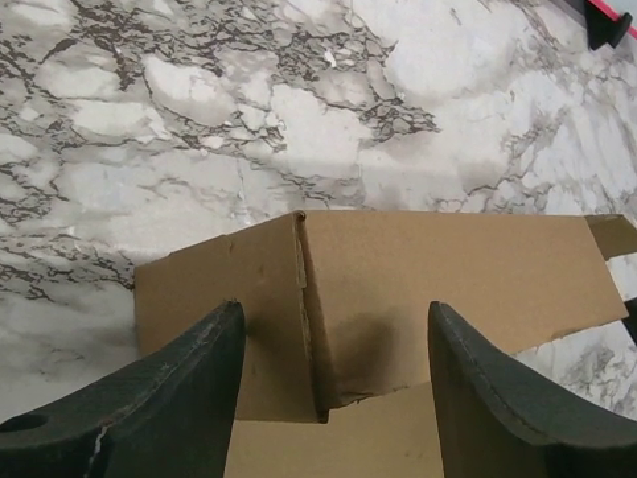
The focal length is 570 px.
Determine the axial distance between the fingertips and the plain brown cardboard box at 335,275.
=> 7 mm
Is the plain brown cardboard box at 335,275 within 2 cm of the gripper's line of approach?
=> yes
